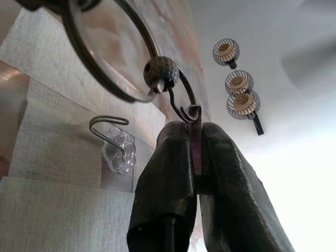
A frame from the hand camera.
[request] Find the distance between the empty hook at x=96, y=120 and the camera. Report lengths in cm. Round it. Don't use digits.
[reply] eleven centimetres
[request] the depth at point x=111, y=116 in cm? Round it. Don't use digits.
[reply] thirteen centimetres
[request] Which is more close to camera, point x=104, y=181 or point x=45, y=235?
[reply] point x=45, y=235
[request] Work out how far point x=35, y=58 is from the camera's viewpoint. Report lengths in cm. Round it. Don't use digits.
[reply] nine centimetres
